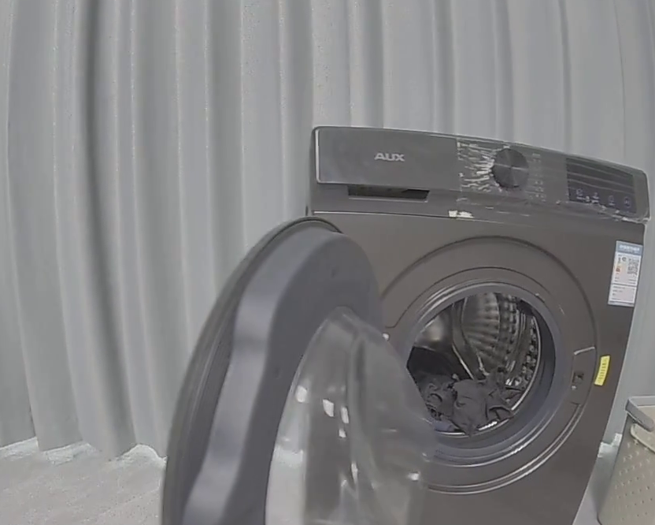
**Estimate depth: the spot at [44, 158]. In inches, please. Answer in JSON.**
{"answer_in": 41.7}

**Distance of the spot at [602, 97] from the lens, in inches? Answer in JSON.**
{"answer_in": 47.9}

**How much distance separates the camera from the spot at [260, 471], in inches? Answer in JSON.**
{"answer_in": 10.0}

